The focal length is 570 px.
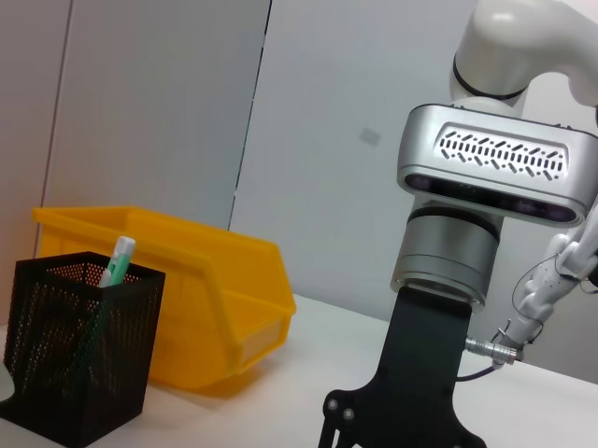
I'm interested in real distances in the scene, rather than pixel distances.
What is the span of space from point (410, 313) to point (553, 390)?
48.3 cm

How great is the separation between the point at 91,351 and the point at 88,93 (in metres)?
0.318

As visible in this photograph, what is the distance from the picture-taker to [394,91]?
85.3 centimetres

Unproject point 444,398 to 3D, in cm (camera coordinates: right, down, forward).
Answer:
(7.6, 8.6, 28.8)

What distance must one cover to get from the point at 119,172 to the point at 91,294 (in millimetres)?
325

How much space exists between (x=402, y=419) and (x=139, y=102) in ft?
1.640

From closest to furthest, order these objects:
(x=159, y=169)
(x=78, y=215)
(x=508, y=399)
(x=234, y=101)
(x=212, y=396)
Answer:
(x=212, y=396)
(x=78, y=215)
(x=508, y=399)
(x=159, y=169)
(x=234, y=101)

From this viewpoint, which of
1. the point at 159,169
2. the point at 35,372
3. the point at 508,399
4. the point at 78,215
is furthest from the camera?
the point at 159,169

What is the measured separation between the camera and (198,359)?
474 mm

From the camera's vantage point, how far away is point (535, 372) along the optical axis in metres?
0.737

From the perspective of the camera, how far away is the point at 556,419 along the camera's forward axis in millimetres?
595

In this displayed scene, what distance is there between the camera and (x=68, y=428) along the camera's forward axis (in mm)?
371

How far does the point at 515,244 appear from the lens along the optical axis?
2.386 m

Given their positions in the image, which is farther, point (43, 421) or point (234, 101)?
point (234, 101)

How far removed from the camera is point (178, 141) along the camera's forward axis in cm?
75.5

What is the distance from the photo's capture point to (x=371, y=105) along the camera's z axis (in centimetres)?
86.6

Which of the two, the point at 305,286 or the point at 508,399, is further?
the point at 305,286

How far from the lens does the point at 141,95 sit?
0.662 m

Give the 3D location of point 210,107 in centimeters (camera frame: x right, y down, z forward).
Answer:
(-11.6, -16.8, 80.7)

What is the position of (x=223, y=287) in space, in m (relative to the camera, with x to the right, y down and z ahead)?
(-0.073, 0.064, 0.597)

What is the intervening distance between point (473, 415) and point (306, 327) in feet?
0.795

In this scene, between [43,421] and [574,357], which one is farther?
[574,357]

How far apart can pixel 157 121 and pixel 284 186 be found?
10.79 inches
